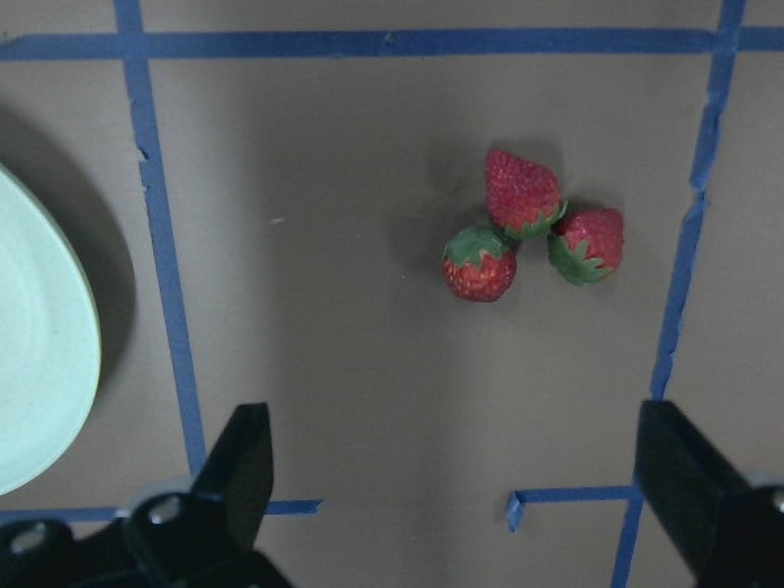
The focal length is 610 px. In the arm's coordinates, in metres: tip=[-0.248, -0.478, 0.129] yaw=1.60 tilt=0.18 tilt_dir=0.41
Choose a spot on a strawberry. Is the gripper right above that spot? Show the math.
Strawberry: at (481, 261)
Spot straight below the gripper: (419, 252)
Gap right in the image ≈ 0.024 m
Gap up in the image ≈ 0.005 m
Image right, in the arm's axes = (cos(yaw), sin(yaw)) = (cos(1.60), sin(1.60)) = (-0.029, 1.000)
Image up, in the arm's axes = (-sin(yaw), cos(yaw)) = (-1.000, -0.029)
Move = gap right · image right + gap up · image up = 0.024 · (-0.029, 1.000) + 0.005 · (-1.000, -0.029) = (-0.006, 0.024) m
Target = tip + move = (-0.248, -0.478) + (-0.006, 0.024) = (-0.254, -0.454) m
Length of the move = √((-0.006)² + 0.024²) = 0.025 m
Lined up (within 0.02 m)? 0.025 ≥ 0.02, so no
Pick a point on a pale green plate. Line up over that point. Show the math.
Pale green plate: at (38, 320)
Spot straight below the gripper: (419, 252)
Gap right in the image ≈ -0.171 m
Gap up in the image ≈ -0.021 m
Image right, in the arm's axes = (cos(yaw), sin(yaw)) = (cos(1.60), sin(1.60)) = (-0.029, 1.000)
Image up, in the arm's axes = (-sin(yaw), cos(yaw)) = (-1.000, -0.029)
Move = gap right · image right + gap up · image up = -0.171 · (-0.029, 1.000) + (-0.021) · (-1.000, -0.029) = (0.026, -0.170) m
Target = tip + move = (-0.248, -0.478) + (0.026, -0.170) = (-0.222, -0.648) m
Length of the move = √(0.026² + (-0.170)²) = 0.172 m
Lined up before the move (within 0.02 m)? 0.172 ≥ 0.02, so no
